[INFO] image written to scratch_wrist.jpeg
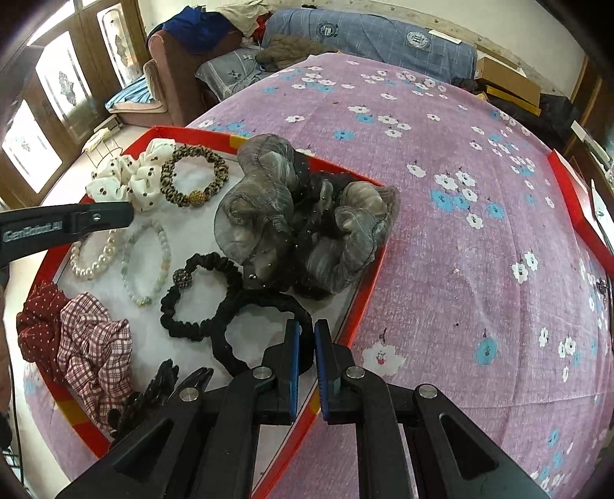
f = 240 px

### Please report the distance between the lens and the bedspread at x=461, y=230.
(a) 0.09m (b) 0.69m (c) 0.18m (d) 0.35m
(c) 0.18m

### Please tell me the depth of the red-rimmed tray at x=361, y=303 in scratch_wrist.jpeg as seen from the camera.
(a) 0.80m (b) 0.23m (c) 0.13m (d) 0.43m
(c) 0.13m

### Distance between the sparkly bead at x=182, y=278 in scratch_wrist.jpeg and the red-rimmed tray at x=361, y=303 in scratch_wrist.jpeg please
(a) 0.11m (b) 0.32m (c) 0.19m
(a) 0.11m

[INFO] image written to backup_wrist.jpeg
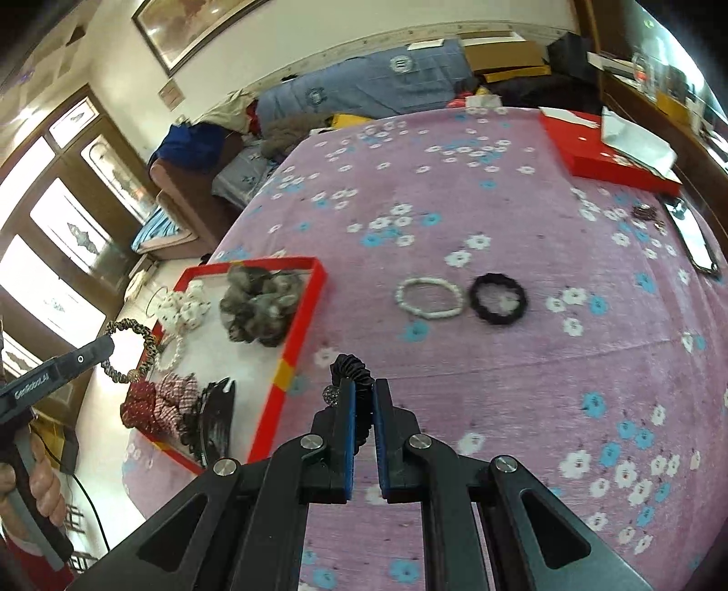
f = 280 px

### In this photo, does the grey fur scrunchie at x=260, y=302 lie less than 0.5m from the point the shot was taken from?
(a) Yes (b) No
(a) Yes

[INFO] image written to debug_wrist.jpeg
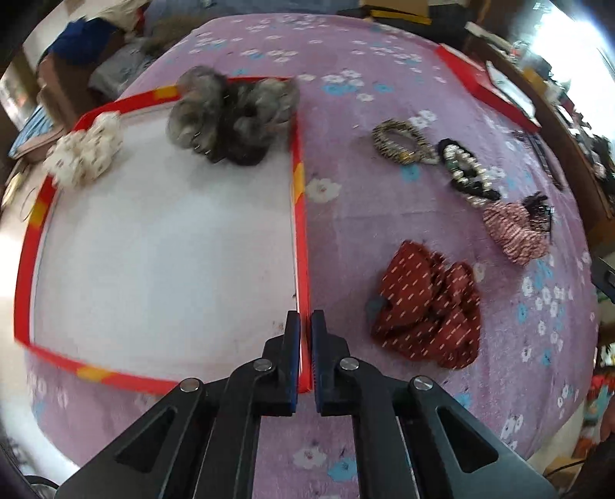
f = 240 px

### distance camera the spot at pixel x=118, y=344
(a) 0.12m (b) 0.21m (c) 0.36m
(a) 0.12m

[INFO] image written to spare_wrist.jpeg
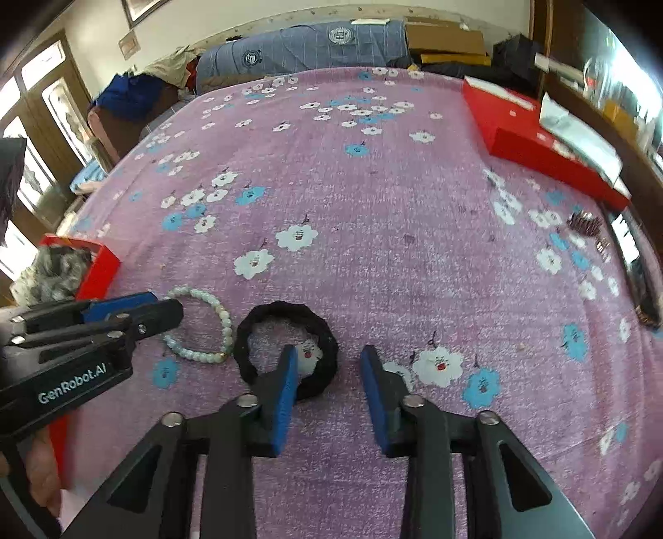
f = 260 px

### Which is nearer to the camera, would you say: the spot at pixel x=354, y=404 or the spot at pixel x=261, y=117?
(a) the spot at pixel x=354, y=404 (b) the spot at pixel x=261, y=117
(a) the spot at pixel x=354, y=404

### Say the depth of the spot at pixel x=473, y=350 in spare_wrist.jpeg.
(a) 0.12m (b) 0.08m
(a) 0.12m

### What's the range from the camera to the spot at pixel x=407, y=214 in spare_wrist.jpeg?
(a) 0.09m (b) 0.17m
(b) 0.17m

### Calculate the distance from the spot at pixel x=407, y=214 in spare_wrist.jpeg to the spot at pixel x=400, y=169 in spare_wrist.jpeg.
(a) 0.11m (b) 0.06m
(b) 0.06m

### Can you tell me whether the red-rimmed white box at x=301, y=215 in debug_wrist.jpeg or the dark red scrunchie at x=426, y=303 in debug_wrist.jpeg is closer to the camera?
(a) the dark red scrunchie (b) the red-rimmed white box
(a) the dark red scrunchie

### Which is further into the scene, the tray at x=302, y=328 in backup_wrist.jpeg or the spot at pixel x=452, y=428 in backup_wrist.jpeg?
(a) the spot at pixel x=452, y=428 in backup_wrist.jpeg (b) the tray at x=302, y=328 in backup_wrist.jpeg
(b) the tray at x=302, y=328 in backup_wrist.jpeg

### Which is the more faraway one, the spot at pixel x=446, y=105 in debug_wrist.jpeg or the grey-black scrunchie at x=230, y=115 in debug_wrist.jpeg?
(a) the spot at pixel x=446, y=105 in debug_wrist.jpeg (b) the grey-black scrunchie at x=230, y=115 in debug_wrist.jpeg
(a) the spot at pixel x=446, y=105 in debug_wrist.jpeg

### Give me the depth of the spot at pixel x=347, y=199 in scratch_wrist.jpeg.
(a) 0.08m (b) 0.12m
(b) 0.12m

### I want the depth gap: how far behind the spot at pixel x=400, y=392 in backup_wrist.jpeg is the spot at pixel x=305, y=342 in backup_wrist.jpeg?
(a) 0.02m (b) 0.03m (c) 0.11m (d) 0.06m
(d) 0.06m

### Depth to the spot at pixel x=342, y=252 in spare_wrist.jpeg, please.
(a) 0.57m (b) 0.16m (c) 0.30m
(b) 0.16m

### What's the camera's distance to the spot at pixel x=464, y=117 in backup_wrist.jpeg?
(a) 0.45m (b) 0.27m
(a) 0.45m

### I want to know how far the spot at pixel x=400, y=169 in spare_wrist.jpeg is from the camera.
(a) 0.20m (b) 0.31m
(a) 0.20m

